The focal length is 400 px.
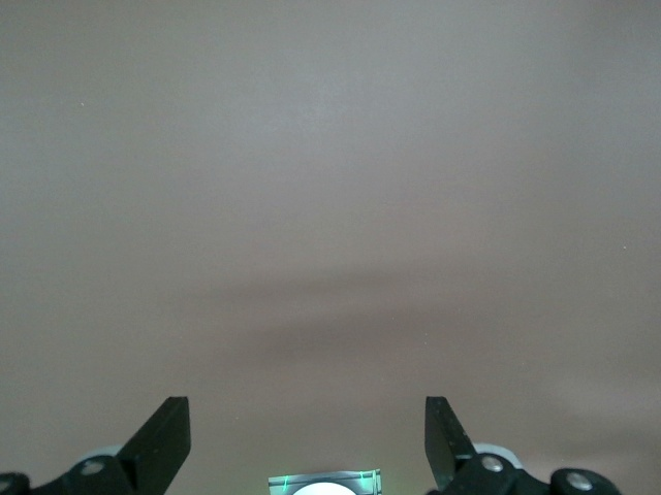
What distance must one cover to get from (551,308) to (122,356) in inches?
27.41

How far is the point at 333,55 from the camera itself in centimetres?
56.1

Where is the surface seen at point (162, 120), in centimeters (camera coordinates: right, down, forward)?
(-24.7, -19.1, 57.4)

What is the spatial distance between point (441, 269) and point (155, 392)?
0.506 metres

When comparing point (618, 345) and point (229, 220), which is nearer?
point (229, 220)

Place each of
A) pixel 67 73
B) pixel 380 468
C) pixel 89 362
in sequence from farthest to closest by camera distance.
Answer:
pixel 380 468 → pixel 89 362 → pixel 67 73

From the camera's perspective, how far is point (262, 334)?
640 mm

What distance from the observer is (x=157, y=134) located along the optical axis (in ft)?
1.895

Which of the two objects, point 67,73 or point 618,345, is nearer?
point 67,73

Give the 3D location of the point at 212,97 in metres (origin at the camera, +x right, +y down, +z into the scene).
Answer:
(-0.173, -0.221, 0.569)

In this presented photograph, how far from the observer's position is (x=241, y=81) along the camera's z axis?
1.857ft

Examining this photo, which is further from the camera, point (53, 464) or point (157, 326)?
point (53, 464)

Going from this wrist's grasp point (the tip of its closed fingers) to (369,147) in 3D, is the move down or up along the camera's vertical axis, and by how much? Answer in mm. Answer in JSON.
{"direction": "up", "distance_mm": 215}

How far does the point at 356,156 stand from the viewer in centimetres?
58.9

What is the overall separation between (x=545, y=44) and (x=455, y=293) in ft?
1.258

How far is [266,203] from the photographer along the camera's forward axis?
600 millimetres

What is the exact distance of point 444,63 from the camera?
1.859 ft

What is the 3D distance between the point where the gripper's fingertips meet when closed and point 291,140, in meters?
0.478

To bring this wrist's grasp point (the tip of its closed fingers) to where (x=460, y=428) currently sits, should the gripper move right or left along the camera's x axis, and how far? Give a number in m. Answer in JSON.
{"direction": "right", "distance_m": 0.049}

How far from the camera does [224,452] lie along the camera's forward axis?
2.229 ft

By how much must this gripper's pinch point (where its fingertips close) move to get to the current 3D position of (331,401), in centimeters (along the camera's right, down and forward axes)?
(0.6, 18.7, 50.1)

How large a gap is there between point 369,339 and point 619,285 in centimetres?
41.0

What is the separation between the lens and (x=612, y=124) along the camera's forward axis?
1.930 ft

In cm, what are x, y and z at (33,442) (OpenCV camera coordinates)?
(-50.5, 32.1, 66.8)

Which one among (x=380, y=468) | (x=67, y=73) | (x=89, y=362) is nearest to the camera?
(x=67, y=73)

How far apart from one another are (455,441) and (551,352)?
639mm

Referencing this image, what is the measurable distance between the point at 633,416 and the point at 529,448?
0.606ft
